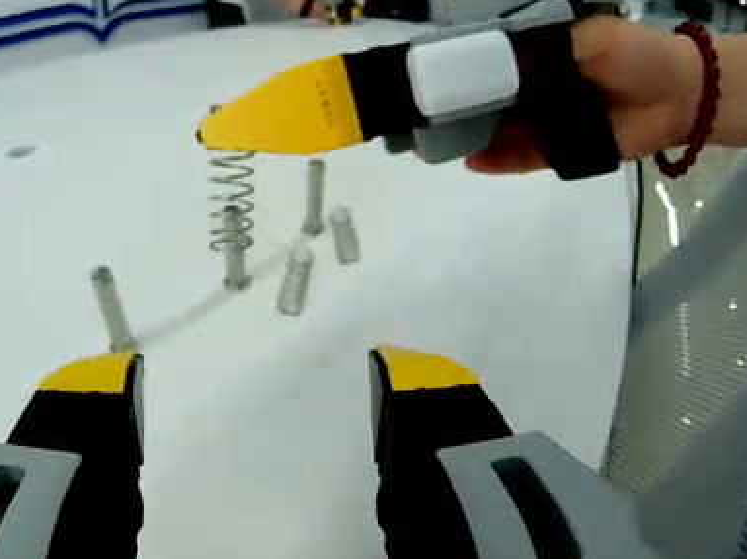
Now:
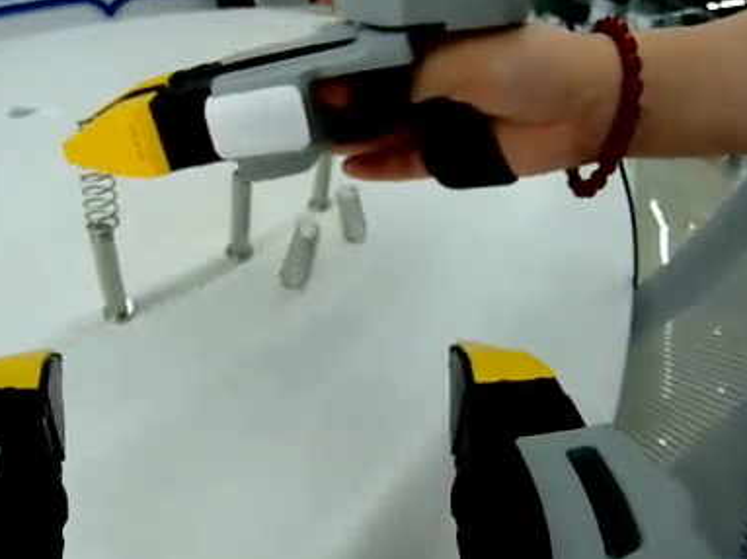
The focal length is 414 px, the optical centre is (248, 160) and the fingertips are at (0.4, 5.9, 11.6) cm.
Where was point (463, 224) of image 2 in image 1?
[456, 237]
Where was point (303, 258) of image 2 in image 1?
[299, 284]
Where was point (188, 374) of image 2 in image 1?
[192, 403]
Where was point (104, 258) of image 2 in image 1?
[107, 299]
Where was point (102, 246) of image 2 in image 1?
[104, 288]
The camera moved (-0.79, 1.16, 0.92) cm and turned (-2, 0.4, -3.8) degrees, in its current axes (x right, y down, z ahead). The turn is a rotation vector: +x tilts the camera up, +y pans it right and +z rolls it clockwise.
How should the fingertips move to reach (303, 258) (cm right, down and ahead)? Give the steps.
Same point in image 1: (299, 284)
Lens distortion: small
Without the rotation = (299, 284) rotated by (2, -0.4, 3.8) degrees = (288, 271)
Parallax in x = 288 − 303 = -15 px
Pixels from centre = 288 − 248 = 40 px
Depth = (focal length × move right − pixels from centre × move ahead) ÷ parallax = (414 × (-0.79) − 40 × 0.92) ÷ (-15) = (-327.06 − 36.8) ÷ (-15) = -363.86 ÷ (-15) = 24.3 cm
Right of the camera ≈ 3.3 cm
Down from the camera ≈ 5.9 cm
Offset = (right, down, depth) − fingertips = (3.3, 5.9, 24.3) − (0.4, 5.9, 11.6) = (2.9, 0.0, 12.7) cm
Between the fingers? no
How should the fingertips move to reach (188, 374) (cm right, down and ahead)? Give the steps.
Same point in image 1: (192, 403)
Lens distortion: too large to triangulate
Depth ≈ 17.4 cm
Right of the camera ≈ -2.8 cm
Down from the camera ≈ 10.1 cm
Offset = (right, down, depth) − fingertips = (-2.8, 10.1, 17.4) − (0.4, 5.9, 11.6) = (-3.2, 4.2, 5.8) cm
Between the fingers? no
